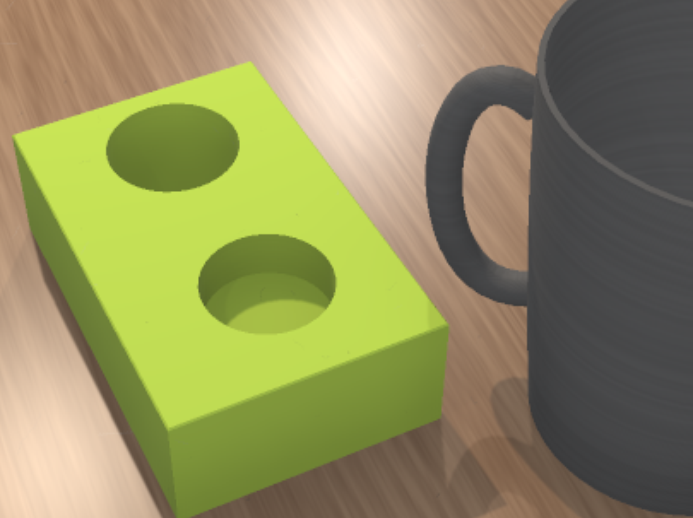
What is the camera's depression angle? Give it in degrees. roughly 46°
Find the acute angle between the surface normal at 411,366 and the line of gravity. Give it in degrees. roughly 90°
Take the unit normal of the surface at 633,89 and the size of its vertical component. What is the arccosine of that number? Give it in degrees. roughly 86°
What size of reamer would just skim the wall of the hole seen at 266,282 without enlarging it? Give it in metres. roughly 0.04 m
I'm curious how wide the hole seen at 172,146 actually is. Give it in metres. roughly 0.04 m
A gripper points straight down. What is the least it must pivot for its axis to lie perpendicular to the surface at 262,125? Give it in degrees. roughly 0°
